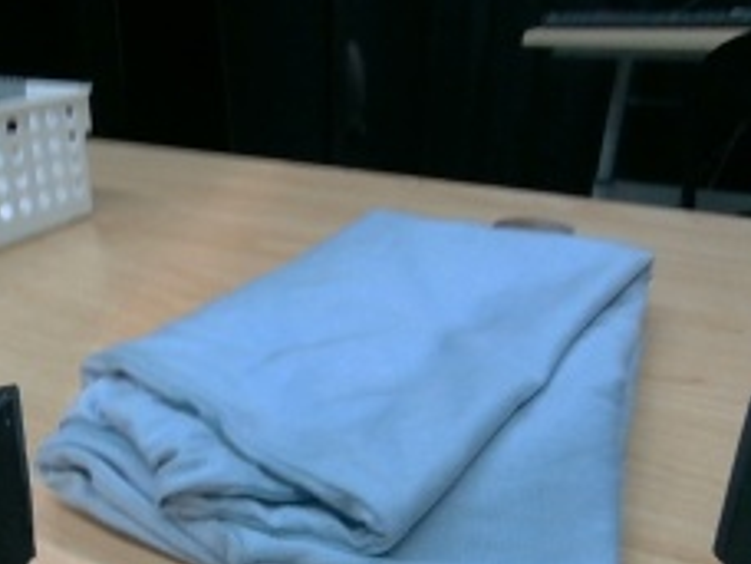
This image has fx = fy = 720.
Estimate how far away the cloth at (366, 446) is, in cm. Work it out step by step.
True size ≈ 16.4 cm
Opposite edges: (66, 412), (619, 476)
Apparent size = sqrt((619 - 66)^2 + (476 - 412)^2) = 557 px
Distance from the camera = focal length * true size / apparent size = 720 * 16.4 / 557 = 21.2 cm
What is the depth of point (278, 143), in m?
1.666
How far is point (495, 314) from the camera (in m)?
0.271
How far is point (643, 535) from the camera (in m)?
0.205
